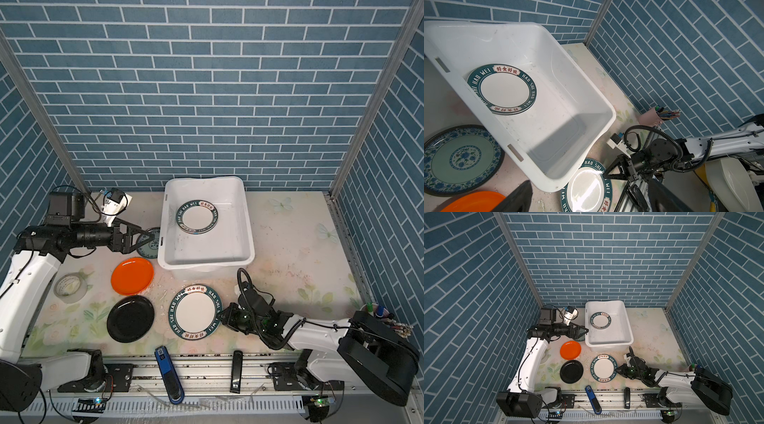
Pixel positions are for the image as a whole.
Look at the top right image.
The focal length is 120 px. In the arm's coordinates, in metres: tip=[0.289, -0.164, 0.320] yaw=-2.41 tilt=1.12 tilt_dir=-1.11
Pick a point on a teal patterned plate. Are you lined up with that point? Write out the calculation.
Teal patterned plate: at (459, 157)
Going straight down, the gripper lands at: (532, 197)
Offset right in the picture ≈ -0.182 m
Offset up in the picture ≈ 0.074 m
Picture right, in the arm's axes = (cos(yaw), sin(yaw)) = (cos(-2.41), sin(-2.41)) = (-0.744, -0.668)
Picture up, in the arm's axes = (-sin(yaw), cos(yaw)) = (0.668, -0.744)
Move = offset right * picture right + offset up * picture up = -0.182 * (-0.744, -0.668) + 0.074 * (0.668, -0.744) = (0.185, 0.067) m
Target = tip + move = (0.289, -0.164) + (0.185, 0.067) = (0.474, -0.097) m
Length of the move = sqrt(0.185^2 + 0.067^2) = 0.197 m
Lined up (within 0.02 m)? 0.197 >= 0.02, so no
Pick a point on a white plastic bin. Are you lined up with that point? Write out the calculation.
White plastic bin: at (564, 102)
Going straight down, the gripper lands at: (532, 197)
Offset right in the picture ≈ 0.049 m
Offset up in the picture ≈ 0.311 m
Picture right, in the arm's axes = (cos(yaw), sin(yaw)) = (cos(-2.41), sin(-2.41)) = (-0.744, -0.668)
Picture up, in the arm's axes = (-sin(yaw), cos(yaw)) = (0.668, -0.744)
Move = offset right * picture right + offset up * picture up = 0.049 * (-0.744, -0.668) + 0.311 * (0.668, -0.744) = (0.171, -0.264) m
Target = tip + move = (0.289, -0.164) + (0.171, -0.264) = (0.460, -0.428) m
Length of the move = sqrt(0.171^2 + (-0.264)^2) = 0.315 m
Lined up (within 0.02 m)? 0.315 >= 0.02, so no
